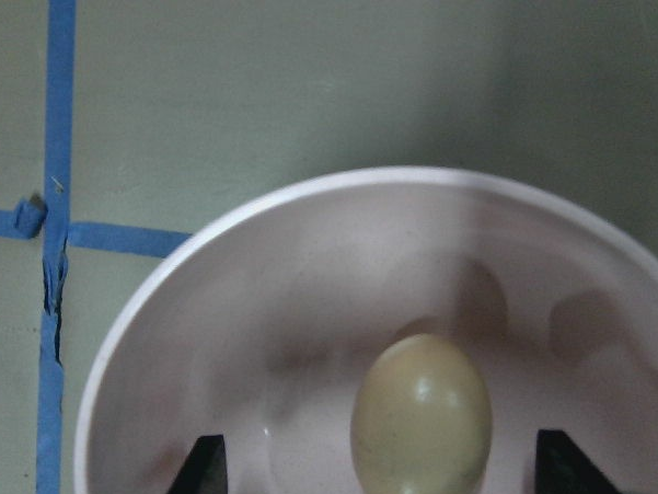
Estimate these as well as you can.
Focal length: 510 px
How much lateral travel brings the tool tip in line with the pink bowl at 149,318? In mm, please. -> 57 left
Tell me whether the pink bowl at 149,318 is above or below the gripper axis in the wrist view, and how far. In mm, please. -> 49 up
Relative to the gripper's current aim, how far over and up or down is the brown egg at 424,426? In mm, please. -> 12 right / 13 up
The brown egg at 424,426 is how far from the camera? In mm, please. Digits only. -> 144
